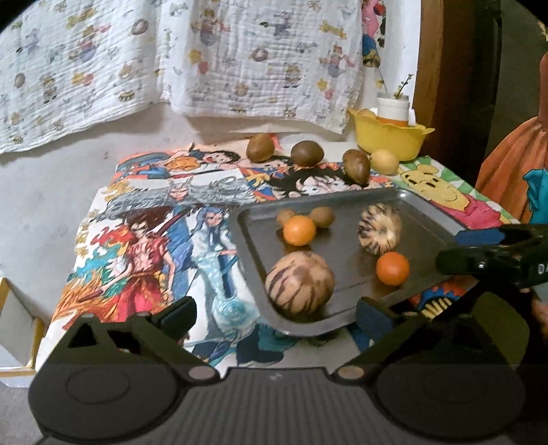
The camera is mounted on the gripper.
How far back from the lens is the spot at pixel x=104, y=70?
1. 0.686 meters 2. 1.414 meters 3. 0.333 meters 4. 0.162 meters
3.
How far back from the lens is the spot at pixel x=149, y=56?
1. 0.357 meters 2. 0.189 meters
1.
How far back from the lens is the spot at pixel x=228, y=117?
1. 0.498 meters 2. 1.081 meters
1.
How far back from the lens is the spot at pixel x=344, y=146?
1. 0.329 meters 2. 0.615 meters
2.
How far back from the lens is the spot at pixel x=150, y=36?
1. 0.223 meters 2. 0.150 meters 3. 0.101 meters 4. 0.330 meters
4.
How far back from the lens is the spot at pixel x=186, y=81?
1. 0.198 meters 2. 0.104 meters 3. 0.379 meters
3.
